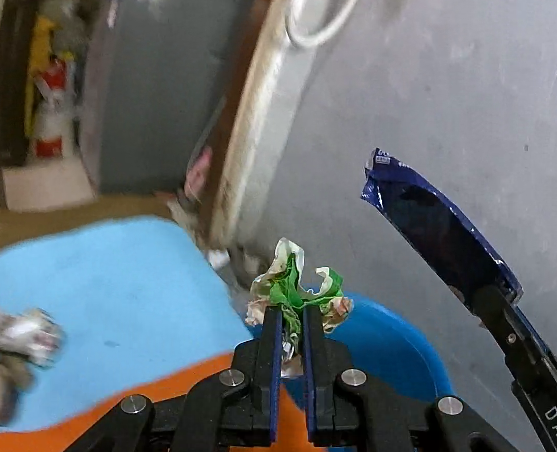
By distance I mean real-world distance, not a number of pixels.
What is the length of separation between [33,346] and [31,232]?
140 mm

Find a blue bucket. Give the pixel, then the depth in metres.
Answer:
(382, 341), 0.423 metres

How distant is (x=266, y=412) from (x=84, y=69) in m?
1.636

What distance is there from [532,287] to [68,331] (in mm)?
670

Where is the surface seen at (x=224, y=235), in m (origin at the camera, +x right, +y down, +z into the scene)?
(-0.180, 0.030, 1.051)

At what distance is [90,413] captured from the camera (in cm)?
14.1

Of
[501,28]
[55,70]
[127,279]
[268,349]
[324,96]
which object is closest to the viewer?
[268,349]

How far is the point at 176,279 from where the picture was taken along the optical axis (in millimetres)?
237

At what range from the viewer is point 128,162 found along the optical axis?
106.3cm

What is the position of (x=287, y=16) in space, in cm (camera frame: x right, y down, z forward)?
(1.7, -52.5, 66.7)

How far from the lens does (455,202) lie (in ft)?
1.817

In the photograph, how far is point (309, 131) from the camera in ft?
2.778

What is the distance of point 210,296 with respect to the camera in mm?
237

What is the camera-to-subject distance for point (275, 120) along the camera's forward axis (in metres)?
0.873

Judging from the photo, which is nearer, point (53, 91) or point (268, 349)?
point (268, 349)

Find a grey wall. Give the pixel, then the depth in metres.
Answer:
(518,67), 0.398 metres

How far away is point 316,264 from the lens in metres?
0.891

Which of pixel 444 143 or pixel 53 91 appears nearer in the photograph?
pixel 444 143

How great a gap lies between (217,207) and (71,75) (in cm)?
104.4
